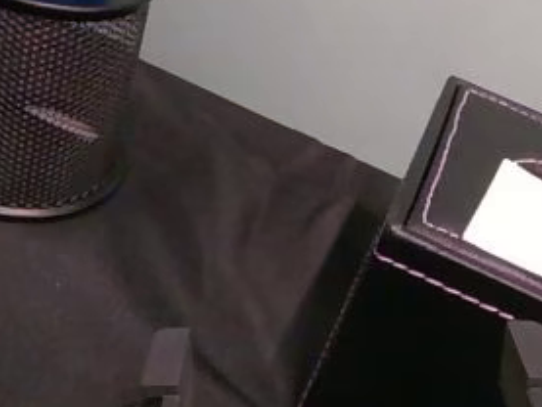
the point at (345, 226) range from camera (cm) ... 38
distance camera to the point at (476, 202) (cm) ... 25
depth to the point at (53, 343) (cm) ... 28
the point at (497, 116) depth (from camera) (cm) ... 31
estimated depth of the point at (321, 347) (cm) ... 31
